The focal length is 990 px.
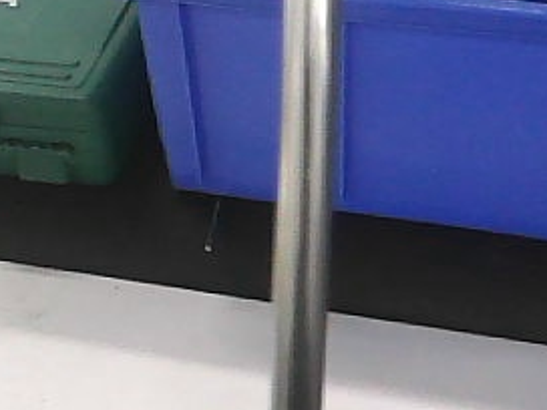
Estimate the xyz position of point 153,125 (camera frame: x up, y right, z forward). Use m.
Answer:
(0.059, -0.089, 0.754)

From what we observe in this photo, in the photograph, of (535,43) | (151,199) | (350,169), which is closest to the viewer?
(535,43)

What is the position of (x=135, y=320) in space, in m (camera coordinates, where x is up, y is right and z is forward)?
(-0.078, -0.093, 0.669)

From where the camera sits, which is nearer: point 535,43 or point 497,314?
point 535,43

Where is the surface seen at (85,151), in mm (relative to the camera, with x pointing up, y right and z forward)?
(36, -129, 695)

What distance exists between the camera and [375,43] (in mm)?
586

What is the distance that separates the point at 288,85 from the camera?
11.2cm

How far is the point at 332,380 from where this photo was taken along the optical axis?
621mm

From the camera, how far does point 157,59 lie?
639 mm

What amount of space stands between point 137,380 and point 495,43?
29.9 cm

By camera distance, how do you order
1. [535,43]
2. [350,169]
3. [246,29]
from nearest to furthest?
1. [535,43]
2. [246,29]
3. [350,169]

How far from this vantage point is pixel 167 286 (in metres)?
0.692

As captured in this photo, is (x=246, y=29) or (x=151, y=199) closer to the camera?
(x=246, y=29)

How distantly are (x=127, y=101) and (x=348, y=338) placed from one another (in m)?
0.233

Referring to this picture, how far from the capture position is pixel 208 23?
1.994ft

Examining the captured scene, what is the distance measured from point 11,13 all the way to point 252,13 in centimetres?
24.8

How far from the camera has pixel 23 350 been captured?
25.61 inches

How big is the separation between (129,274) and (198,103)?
13.4 centimetres

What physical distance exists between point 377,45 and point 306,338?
491 mm

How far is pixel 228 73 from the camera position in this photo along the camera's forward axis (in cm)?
62.9

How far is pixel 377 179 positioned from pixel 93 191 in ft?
0.678

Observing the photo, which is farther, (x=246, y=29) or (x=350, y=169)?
(x=350, y=169)

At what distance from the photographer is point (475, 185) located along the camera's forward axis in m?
0.636
